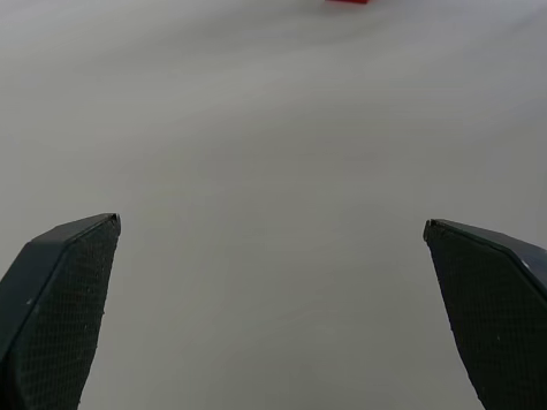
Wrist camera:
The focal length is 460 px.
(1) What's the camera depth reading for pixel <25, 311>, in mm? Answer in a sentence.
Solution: That's 59 mm.
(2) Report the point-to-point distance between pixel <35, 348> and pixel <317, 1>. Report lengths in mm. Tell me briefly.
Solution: About 347 mm, straight-line.
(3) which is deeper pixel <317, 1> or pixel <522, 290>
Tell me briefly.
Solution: Pixel <317, 1>, by depth.
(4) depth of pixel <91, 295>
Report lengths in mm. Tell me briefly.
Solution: 80 mm or so.
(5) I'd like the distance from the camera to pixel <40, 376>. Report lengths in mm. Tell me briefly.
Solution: Roughly 60 mm.
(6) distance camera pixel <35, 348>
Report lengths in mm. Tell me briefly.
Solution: Maybe 59 mm.
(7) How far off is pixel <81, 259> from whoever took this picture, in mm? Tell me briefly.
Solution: Looks like 76 mm.
